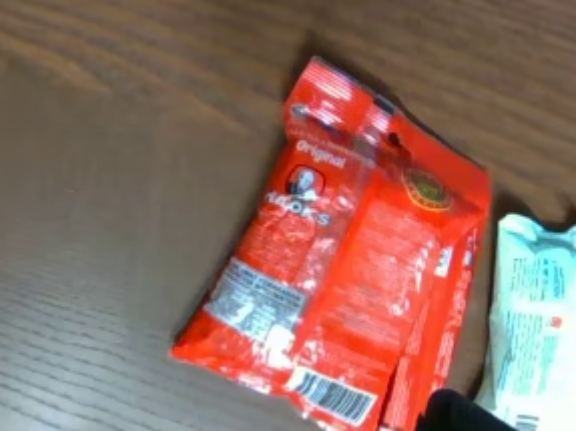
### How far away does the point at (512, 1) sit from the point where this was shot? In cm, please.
36.6 cm

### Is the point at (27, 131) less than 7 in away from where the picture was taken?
no

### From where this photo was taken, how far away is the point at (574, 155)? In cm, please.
37.4 cm

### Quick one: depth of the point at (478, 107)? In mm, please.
365 mm

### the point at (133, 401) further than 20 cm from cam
yes

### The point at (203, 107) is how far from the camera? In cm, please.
34.0 cm

